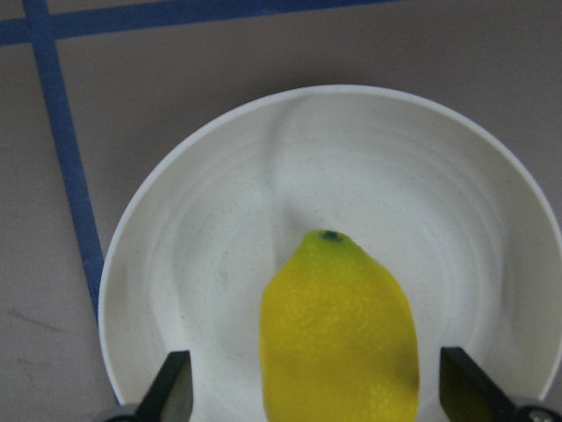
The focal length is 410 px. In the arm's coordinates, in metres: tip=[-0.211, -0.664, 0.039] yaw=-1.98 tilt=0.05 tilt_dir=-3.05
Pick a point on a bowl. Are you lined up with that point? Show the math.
Bowl: at (385, 167)
Going straight down, the gripper lands at: (313, 359)
Offset right in the picture ≈ 0.036 m
Offset up in the picture ≈ 0.073 m
Picture right, in the arm's axes = (cos(yaw), sin(yaw)) = (cos(-1.98), sin(-1.98)) = (-0.398, -0.917)
Picture up, in the arm's axes = (-sin(yaw), cos(yaw)) = (0.917, -0.398)
Move = offset right × picture right + offset up × picture up = 0.036 × (-0.398, -0.917) + 0.073 × (0.917, -0.398) = (0.053, -0.062) m
New position = tip + move = (-0.211, -0.664) + (0.053, -0.062) = (-0.158, -0.726) m
Distance to move = √(0.053² + (-0.062)²) = 0.082 m
Lined up (within 0.02 m)? 0.082 ≥ 0.02, so no
